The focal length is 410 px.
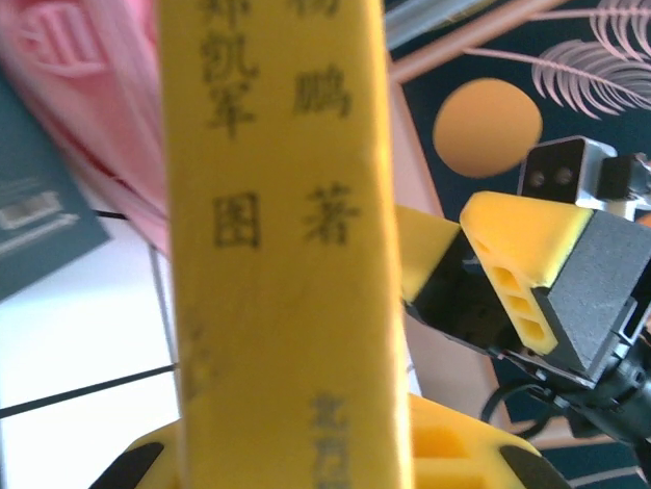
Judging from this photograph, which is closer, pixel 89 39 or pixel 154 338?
pixel 89 39

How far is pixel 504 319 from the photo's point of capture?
8.34 inches

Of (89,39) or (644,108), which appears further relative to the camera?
(644,108)

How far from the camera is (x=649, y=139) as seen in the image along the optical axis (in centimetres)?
63.6

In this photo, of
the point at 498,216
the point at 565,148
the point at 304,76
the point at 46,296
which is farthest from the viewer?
the point at 565,148

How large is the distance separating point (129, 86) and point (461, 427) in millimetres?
226

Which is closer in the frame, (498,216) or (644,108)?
(498,216)

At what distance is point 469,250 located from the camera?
25.5 centimetres

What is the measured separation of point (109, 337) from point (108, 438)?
5.2 cm

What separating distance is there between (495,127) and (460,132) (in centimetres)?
6.1

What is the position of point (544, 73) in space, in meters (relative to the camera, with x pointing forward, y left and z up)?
(0.706, -0.378, 0.295)

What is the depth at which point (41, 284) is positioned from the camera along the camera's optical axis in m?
0.205

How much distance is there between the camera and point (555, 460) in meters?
0.649

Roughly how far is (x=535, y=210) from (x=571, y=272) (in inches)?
0.95

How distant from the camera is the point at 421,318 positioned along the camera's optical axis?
0.248m

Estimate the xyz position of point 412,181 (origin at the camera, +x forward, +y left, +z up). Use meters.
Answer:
(0.786, -0.166, 0.120)

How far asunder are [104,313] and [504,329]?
0.714ft

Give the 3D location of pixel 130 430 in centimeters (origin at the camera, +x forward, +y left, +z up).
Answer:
(22.0, 10.6, -10.1)

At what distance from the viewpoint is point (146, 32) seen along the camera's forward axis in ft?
0.699

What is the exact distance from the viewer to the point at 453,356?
0.726 m

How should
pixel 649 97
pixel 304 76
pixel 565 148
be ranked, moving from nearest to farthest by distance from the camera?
1. pixel 304 76
2. pixel 565 148
3. pixel 649 97

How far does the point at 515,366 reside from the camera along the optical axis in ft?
2.247

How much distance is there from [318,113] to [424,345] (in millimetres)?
745
